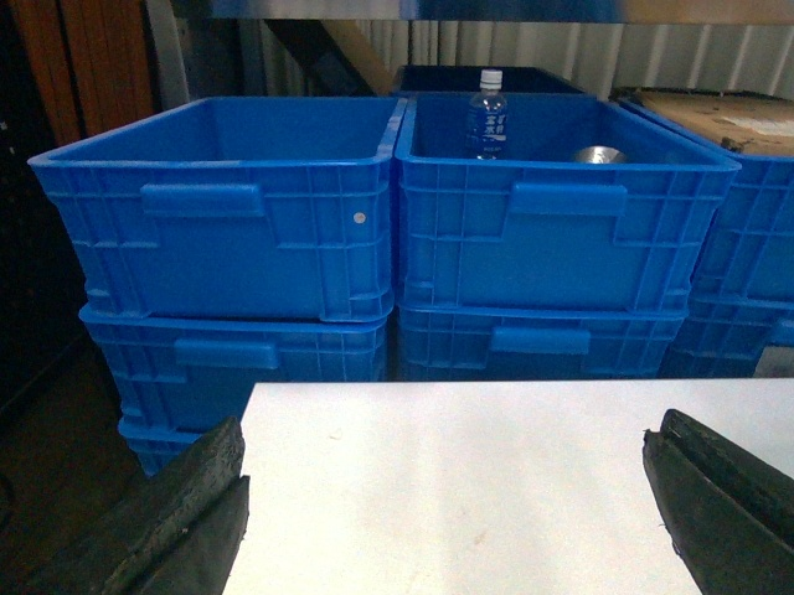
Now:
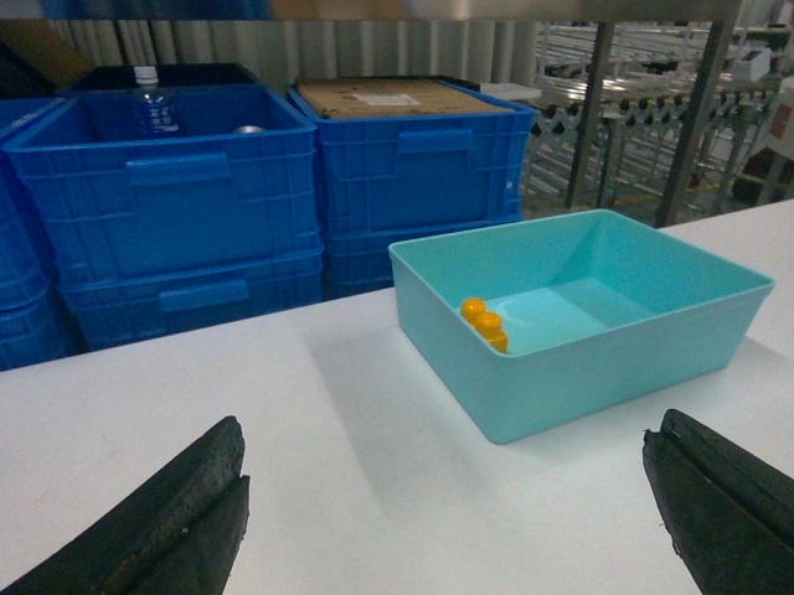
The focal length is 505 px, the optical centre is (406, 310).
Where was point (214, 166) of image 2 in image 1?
[610, 201]
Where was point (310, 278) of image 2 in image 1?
[660, 343]
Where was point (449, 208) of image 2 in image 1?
out of view
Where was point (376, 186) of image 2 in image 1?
[775, 244]
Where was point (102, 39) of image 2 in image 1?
[396, 37]
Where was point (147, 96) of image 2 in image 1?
[485, 101]
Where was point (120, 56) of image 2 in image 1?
[407, 55]
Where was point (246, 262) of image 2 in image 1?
[594, 312]
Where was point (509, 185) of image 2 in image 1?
out of view
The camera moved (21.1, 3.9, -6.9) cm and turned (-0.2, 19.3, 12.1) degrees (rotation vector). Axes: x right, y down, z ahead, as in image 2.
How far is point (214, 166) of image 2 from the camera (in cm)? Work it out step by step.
In image 1: (610, 201)
Lens distortion: small
Corrected for the turn = (610, 201) rotated by (0.2, -19.3, -12.1) degrees = (406, 186)
Disparity in x = 406 - 214 = 192 px
Pixels from centre = 406 - 406 = 0 px
Depth = (focal length * move right - pixels from centre * move ahead) / disparity = (505 * 21.1 - 0 * (-6.9)) / 192 = (10655.5 - 0) / 192 = 10655.5 / 192 = 55.5 cm
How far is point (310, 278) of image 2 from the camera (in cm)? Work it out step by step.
In image 1: (660, 343)
Lens distortion: small
Corrected for the turn = (660, 343) rotated by (0.2, -19.3, -12.1) degrees = (474, 306)
Disparity in x = 474 - 310 = 164 px
Pixels from centre = 474 - 406 = 68 px
Depth = (focal length * move right - pixels from centre * move ahead) / disparity = (505 * 21.1 - 68 * (-6.9)) / 164 = (10655.5 - (-469.2)) / 164 = 11124.7 / 164 = 67.8 cm
